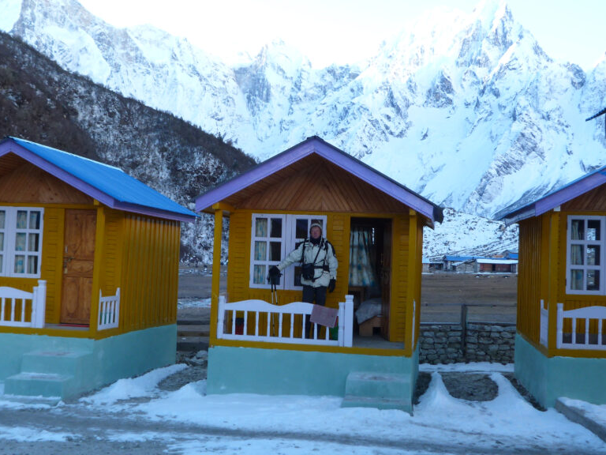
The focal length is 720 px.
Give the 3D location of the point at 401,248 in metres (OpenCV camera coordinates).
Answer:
(1.46, 0.31, 10.69)

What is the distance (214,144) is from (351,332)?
136 ft

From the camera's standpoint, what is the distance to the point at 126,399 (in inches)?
391

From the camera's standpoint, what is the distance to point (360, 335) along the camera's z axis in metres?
11.4

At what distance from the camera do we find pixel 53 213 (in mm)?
11446

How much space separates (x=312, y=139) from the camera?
31.8 feet

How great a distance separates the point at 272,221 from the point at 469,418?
3.99m

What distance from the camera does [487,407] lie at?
32.9 feet

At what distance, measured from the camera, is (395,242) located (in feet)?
35.0

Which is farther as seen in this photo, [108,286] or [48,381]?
[108,286]

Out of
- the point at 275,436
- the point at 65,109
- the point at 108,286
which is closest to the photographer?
the point at 275,436

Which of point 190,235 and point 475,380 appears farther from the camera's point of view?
point 190,235

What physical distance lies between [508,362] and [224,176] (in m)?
33.9

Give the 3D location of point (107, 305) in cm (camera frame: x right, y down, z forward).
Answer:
(-301, 120, 1099)

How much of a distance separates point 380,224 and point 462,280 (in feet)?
123

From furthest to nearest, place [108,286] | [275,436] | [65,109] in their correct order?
[65,109] → [108,286] → [275,436]

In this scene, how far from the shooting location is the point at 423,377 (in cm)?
1302

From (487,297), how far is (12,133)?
995 inches

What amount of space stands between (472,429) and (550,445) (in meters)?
0.97

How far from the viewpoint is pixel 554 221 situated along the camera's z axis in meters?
10.2

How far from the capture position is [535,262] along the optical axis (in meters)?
11.8

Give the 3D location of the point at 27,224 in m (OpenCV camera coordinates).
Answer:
(-4.46, -0.04, 11.51)

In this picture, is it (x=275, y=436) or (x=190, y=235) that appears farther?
(x=190, y=235)
